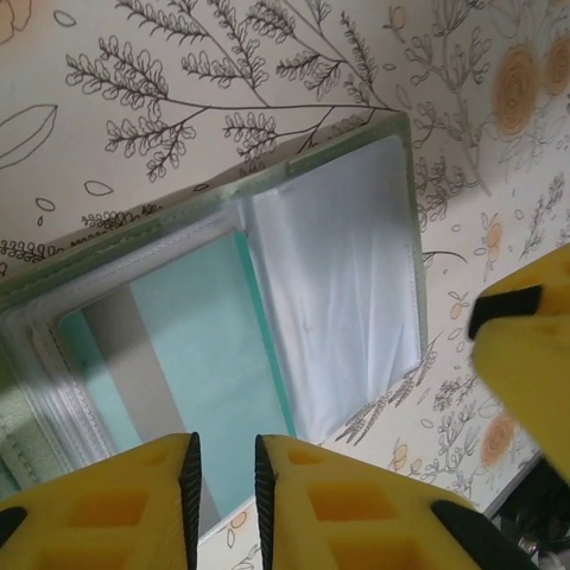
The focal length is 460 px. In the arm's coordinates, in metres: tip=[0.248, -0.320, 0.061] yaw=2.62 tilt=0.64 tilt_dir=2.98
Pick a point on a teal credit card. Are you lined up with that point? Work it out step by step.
Teal credit card: pixel (204, 344)
Going straight down, the gripper lands at: (147, 388)
Offset right in the image ≈ 0.017 m
Offset up in the image ≈ 0.008 m
Image right, in the arm's axes = (cos(yaw), sin(yaw)) = (cos(2.62), sin(2.62)) = (-0.867, 0.498)
Image up, in the arm's axes = (-sin(yaw), cos(yaw)) = (-0.498, -0.867)
Move = offset right × image right + offset up × image up = 0.017 × (-0.867, 0.498) + 0.008 × (-0.498, -0.867) = (-0.019, 0.002) m
Goal = tip + move = (0.248, -0.320) + (-0.019, 0.002) = (0.229, -0.318) m
Distance to move = √((-0.019)² + 0.002²) = 0.019 m
Lined up (within 0.02 m)? 0.019 < 0.02, so yes
